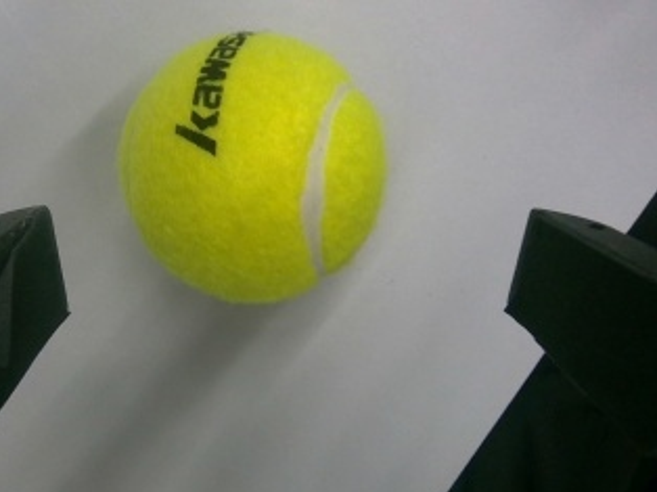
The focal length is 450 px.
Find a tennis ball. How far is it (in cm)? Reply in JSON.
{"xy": [250, 155], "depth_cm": 8.8}
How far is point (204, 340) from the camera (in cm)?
14.9
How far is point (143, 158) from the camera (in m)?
0.096
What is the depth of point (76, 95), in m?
0.140
